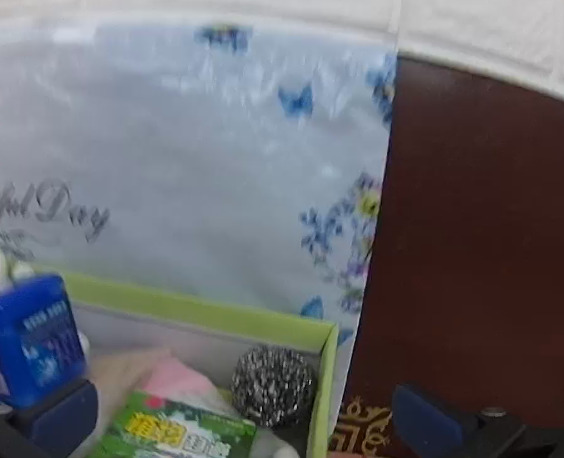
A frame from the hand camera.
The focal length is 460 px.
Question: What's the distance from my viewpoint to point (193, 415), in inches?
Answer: 7.4 in.

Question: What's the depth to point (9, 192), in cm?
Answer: 26.9 cm.

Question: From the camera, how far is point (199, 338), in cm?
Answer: 26.2 cm.

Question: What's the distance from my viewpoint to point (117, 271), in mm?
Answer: 271 mm.

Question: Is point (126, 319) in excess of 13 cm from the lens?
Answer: Yes.

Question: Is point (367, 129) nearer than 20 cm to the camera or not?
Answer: No.

